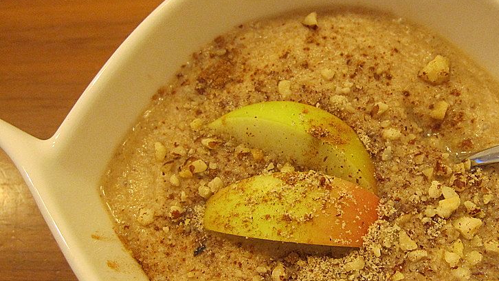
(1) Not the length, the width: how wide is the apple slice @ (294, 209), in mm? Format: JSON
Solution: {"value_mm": 23}
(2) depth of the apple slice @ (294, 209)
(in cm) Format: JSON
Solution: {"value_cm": 19.8}
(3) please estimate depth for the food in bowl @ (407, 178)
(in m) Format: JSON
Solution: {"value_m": 0.211}
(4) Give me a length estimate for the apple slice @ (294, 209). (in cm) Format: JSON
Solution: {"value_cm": 5.6}
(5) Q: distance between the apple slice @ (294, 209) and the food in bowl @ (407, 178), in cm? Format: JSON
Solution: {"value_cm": 4.2}
